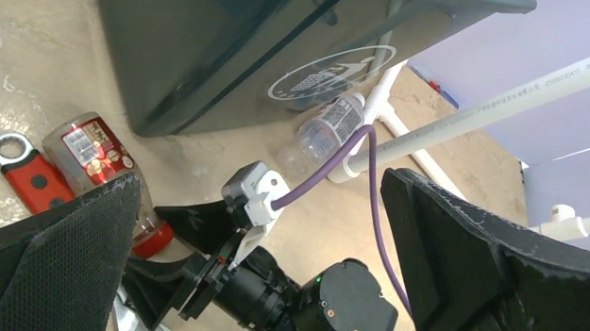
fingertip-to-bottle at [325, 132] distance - 41 centimetres
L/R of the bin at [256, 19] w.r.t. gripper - left
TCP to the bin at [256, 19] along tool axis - 13 centimetres
